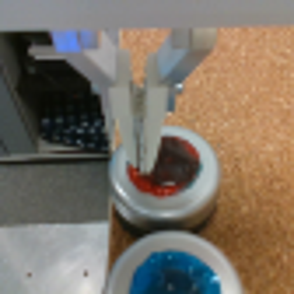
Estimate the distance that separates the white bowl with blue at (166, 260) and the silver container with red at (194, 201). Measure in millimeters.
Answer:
42 millimetres
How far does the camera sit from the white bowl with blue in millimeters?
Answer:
177 millimetres
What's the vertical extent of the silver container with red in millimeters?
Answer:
39 millimetres
